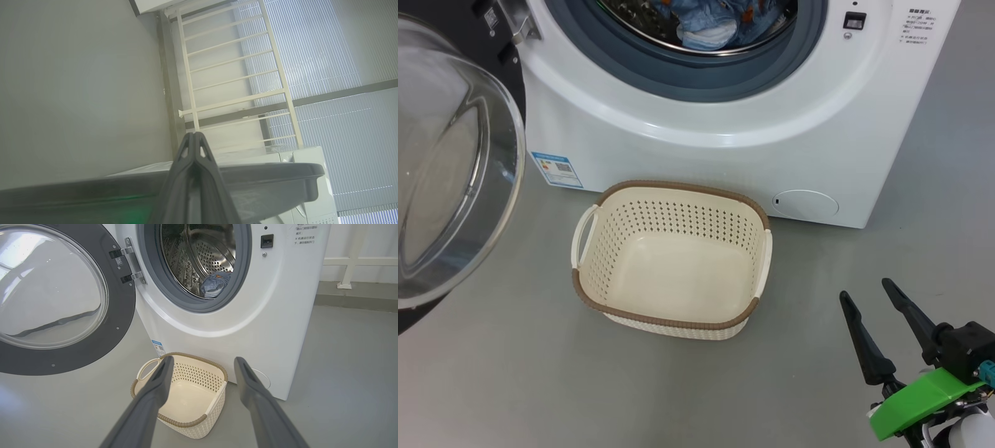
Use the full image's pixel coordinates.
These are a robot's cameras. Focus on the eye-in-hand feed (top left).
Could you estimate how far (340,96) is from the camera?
114.5 centimetres

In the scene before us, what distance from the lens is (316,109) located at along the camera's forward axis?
1176 mm

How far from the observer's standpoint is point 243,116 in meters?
1.249

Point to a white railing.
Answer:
[234,77]

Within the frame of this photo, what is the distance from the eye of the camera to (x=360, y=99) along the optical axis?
111.3 centimetres

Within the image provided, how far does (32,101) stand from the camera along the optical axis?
1.436 feet

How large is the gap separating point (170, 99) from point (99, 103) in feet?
1.924

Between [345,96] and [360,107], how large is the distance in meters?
0.132

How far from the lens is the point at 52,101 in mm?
495

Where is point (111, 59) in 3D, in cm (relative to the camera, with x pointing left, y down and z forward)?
(45.1, -26.9, 78.5)

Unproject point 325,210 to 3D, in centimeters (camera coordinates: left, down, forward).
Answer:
(-33.5, 26.1, 39.8)

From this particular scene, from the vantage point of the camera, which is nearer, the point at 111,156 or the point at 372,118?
the point at 111,156

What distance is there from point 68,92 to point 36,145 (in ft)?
0.694

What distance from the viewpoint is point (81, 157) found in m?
0.545

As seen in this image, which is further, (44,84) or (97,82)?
(97,82)

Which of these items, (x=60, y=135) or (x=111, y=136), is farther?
(x=111, y=136)

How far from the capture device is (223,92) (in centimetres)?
129.6

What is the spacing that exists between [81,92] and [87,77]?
85 millimetres
